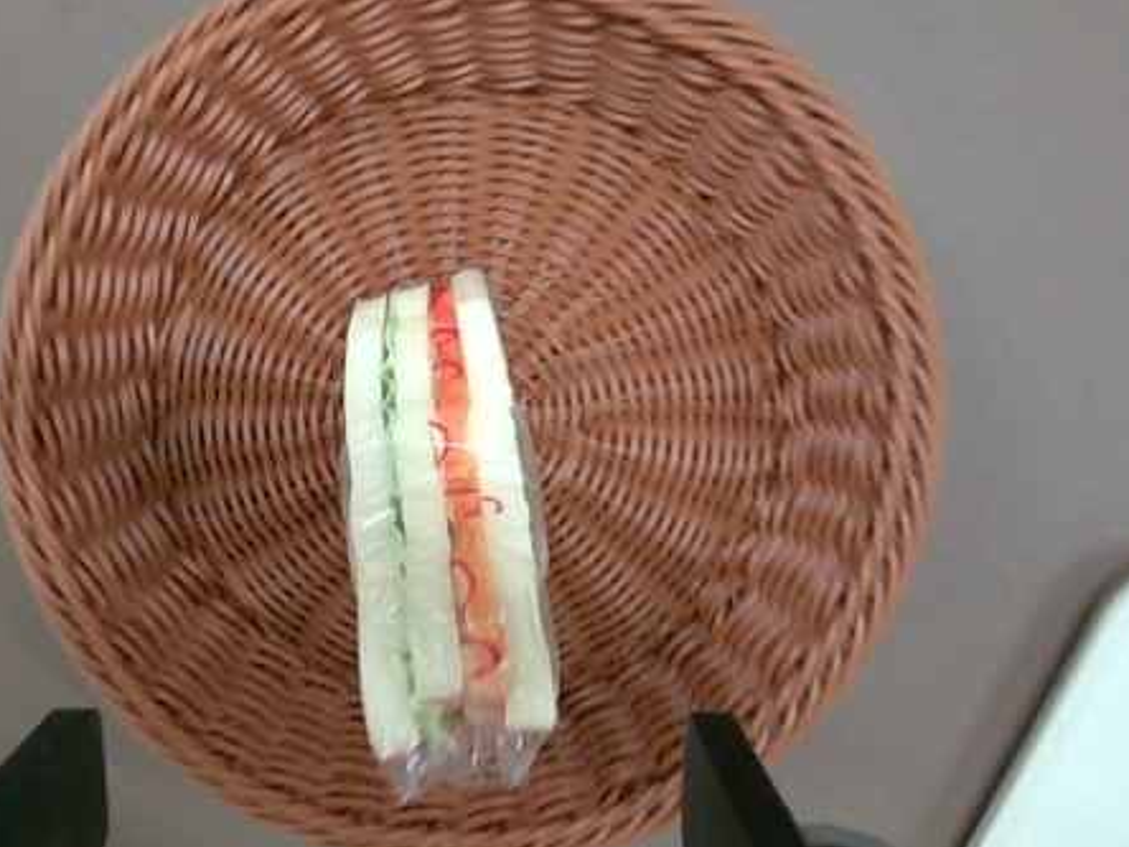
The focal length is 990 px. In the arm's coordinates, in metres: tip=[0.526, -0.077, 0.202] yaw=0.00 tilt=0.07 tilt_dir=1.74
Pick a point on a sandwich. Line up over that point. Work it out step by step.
Sandwich: at (448, 527)
Going straight down, the gripper lands at: (430, 577)
Offset right in the picture: about 0.004 m
Offset up in the picture: about 0.011 m
Picture right, in the arm's axes = (cos(yaw), sin(yaw)) = (cos(0.00), sin(0.00)) = (1.000, 0.000)
Picture up, in the arm's axes = (-sin(yaw), cos(yaw)) = (0.000, 1.000)
Move = offset right * picture right + offset up * picture up = 0.004 * (1.000, 0.000) + 0.011 * (0.000, 1.000) = (0.004, 0.011) m
New position = tip + move = (0.526, -0.077) + (0.004, 0.011) = (0.530, -0.066) m
Distance to move = sqrt(0.004^2 + 0.011^2) = 0.012 m
Already lined up (within 0.02 m)? 0.012 < 0.02, so yes
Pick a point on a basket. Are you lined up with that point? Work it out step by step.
Basket: at (166, 298)
Going straight down, the gripper lands at: (430, 577)
Offset right in the picture: about -0.096 m
Offset up in the picture: about 0.075 m
Picture right, in the arm's axes = (cos(yaw), sin(yaw)) = (cos(0.00), sin(0.00)) = (1.000, 0.000)
Picture up, in the arm's axes = (-sin(yaw), cos(yaw)) = (0.000, 1.000)
Move = offset right * picture right + offset up * picture up = -0.096 * (1.000, 0.000) + 0.075 * (0.000, 1.000) = (-0.096, 0.075) m
New position = tip + move = (0.526, -0.077) + (-0.096, 0.075) = (0.430, -0.002) m
Distance to move = sqrt((-0.096)^2 + 0.075^2) = 0.122 m
Lined up (within 0.02 m)? 0.122 >= 0.02, so no
